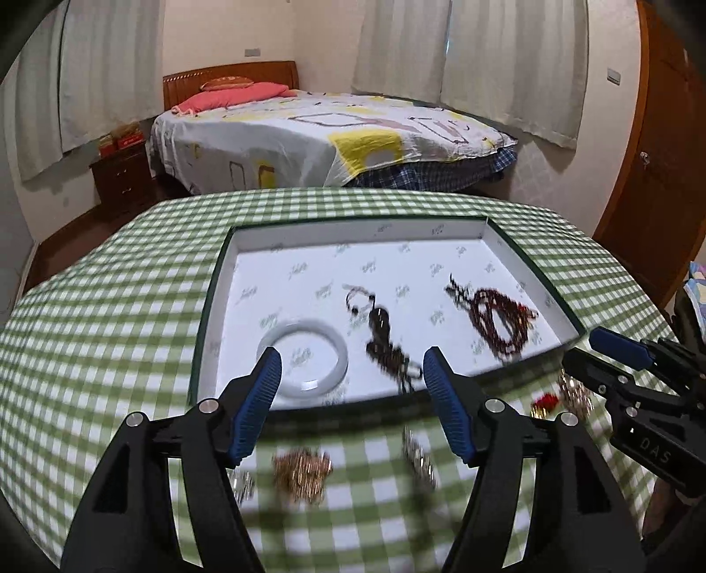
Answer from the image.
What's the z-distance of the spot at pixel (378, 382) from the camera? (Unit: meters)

Around 0.189 m.

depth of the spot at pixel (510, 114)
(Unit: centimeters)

Depth: 114.7 cm.

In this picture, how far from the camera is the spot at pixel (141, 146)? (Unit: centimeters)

I'd say 126.3 cm.

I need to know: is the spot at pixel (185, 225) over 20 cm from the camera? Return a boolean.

True

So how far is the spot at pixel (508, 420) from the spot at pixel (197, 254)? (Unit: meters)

Looks like 0.344 m.

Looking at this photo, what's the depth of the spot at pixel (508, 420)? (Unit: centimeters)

Maybe 6.5 cm.

